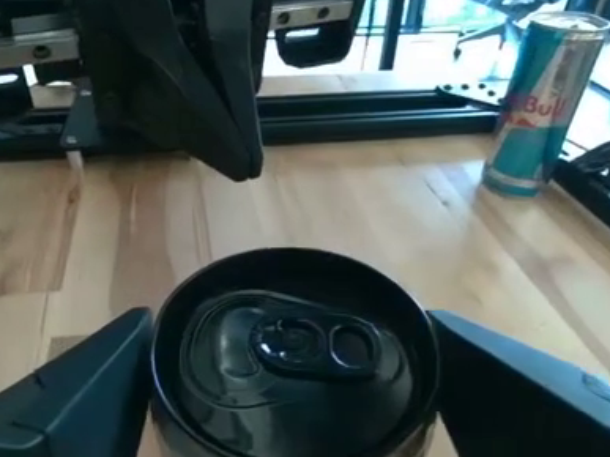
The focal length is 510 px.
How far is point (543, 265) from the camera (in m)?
0.357
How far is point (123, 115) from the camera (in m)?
0.206
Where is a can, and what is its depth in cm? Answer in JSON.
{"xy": [566, 35], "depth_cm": 35.0}
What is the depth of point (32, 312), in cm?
31.6
